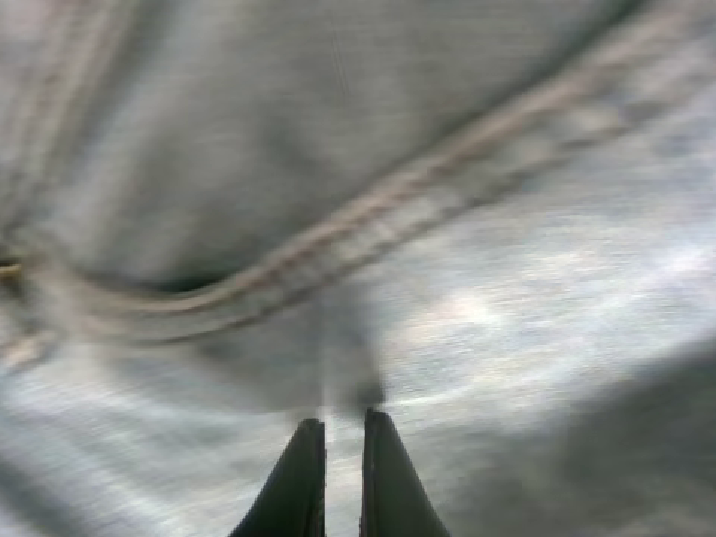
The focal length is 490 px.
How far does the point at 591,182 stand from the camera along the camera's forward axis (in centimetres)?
9.4

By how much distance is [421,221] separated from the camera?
0.10 m

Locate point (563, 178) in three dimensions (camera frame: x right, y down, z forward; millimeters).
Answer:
(38, -17, 93)

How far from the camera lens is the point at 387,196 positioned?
0.310 feet

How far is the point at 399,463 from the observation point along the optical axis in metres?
0.07

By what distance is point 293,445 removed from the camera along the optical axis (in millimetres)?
79

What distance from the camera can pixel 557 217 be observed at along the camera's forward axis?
0.315ft

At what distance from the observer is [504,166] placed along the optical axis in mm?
92

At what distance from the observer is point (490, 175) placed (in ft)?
0.30

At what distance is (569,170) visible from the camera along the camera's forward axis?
0.305 feet
